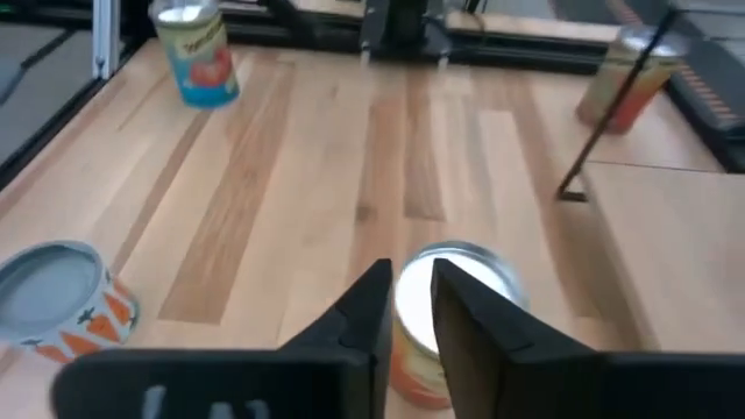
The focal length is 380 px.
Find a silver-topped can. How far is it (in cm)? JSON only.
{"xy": [187, 19], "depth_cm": 36.9}
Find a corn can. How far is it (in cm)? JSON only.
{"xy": [630, 44], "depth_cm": 38.4}
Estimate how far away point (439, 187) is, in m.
0.37
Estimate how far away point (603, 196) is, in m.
0.32
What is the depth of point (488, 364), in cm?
6.4
